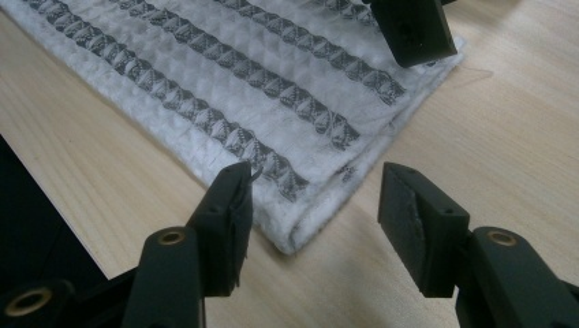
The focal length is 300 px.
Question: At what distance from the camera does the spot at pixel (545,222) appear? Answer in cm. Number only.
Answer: 12.0

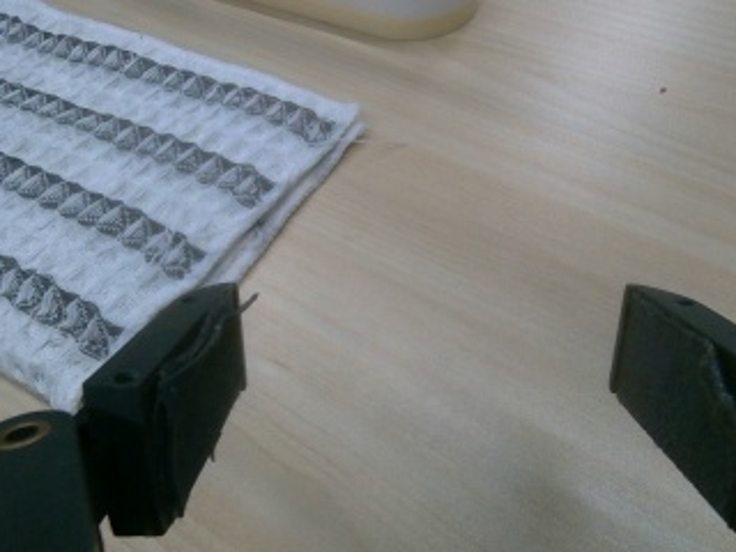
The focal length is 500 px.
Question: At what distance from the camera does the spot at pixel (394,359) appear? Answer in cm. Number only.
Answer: 14.1

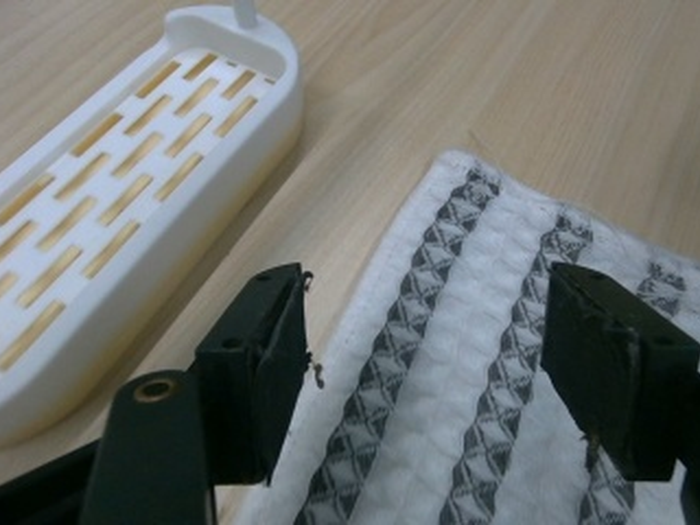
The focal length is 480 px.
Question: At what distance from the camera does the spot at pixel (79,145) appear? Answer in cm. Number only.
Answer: 16.9

